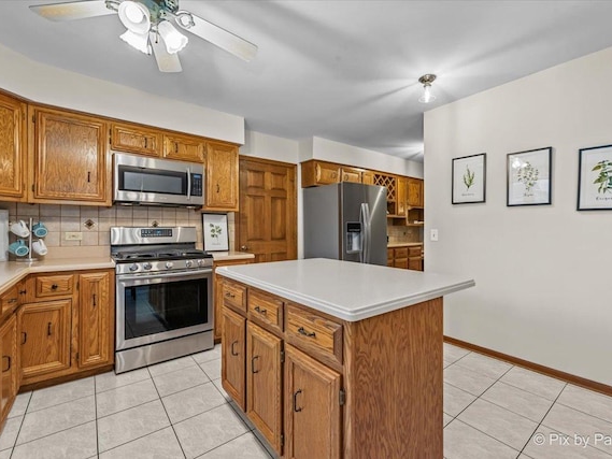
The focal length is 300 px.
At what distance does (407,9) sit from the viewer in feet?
5.57

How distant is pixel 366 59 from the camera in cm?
223

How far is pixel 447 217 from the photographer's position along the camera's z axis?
302 cm

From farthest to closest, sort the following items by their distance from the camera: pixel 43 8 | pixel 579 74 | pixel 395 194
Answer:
1. pixel 395 194
2. pixel 579 74
3. pixel 43 8

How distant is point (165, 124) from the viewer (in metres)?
2.92

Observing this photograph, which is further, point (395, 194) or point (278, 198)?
point (395, 194)

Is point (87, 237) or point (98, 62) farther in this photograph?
point (87, 237)

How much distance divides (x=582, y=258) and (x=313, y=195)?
2.88m

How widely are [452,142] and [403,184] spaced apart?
7.76 feet

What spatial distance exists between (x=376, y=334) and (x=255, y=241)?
2988 millimetres

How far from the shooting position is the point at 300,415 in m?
1.29

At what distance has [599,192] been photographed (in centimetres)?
208

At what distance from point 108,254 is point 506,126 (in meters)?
3.83

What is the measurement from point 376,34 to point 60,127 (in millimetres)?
2565

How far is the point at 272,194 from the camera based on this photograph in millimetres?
4136

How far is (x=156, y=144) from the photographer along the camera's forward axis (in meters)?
2.92

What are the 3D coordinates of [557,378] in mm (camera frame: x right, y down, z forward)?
(1944, 1152, 2258)

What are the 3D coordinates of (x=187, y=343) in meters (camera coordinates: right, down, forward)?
(-1.07, 1.04, 2.77)

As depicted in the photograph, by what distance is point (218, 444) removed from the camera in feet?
5.42

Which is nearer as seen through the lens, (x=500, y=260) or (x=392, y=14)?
(x=392, y=14)

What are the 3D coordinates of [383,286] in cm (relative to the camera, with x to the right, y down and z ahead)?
(35, 26, 135)

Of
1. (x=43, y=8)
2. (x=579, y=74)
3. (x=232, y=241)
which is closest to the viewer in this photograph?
(x=43, y=8)

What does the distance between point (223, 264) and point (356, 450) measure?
2.24m
